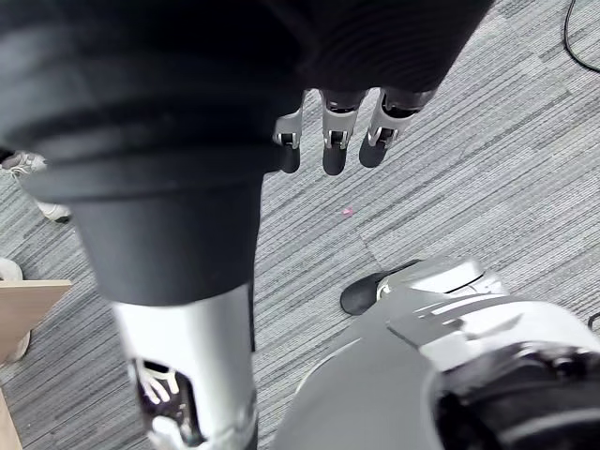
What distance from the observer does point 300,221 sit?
62.1 cm

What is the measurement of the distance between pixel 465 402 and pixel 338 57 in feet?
0.372

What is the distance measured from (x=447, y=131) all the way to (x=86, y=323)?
97.9 cm

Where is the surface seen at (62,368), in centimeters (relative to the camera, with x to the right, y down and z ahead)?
(-61.9, 35.5, 74.6)

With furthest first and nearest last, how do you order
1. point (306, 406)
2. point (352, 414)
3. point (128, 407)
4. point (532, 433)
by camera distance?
1. point (128, 407)
2. point (306, 406)
3. point (352, 414)
4. point (532, 433)

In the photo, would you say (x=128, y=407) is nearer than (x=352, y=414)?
No

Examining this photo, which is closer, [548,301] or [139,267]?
[139,267]

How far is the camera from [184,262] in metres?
0.061

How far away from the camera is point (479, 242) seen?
1.754 feet

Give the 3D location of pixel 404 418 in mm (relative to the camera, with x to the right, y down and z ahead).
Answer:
(37, 60, 93)

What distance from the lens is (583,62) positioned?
514 mm

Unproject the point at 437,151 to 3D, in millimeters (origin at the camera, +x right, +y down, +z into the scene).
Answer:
(290, -171, 565)

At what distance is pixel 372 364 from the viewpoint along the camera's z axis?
135 mm

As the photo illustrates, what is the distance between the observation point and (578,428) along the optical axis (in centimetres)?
7.8

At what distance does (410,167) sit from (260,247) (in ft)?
1.180

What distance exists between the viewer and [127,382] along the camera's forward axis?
69.2cm

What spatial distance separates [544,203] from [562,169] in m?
0.072

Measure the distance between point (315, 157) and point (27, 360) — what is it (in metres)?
0.970

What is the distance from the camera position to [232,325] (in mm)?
77

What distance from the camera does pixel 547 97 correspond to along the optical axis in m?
0.529

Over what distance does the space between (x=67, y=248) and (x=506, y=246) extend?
105.8 centimetres

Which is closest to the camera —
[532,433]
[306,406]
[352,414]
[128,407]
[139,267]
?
[139,267]

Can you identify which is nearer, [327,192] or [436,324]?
[436,324]
